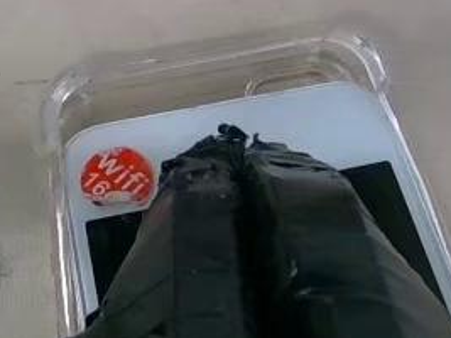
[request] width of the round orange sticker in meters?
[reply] 0.011m.
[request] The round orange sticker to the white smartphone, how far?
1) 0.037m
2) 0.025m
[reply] 1
